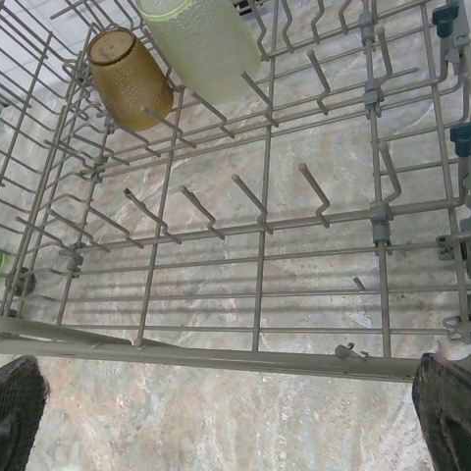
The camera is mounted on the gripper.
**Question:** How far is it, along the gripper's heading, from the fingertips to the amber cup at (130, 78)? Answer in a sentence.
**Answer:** The along-axis distance from the fingertips to the amber cup at (130, 78) works out to 31.8cm.

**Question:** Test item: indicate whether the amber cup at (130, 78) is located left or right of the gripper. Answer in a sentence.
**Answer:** The amber cup at (130, 78) lies to the gripper's left.

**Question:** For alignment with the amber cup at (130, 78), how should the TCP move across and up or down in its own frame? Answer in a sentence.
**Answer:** The alignment correction needed for the amber cup at (130, 78) in the end effector's frame is 9.0cm left and 4.9cm up.

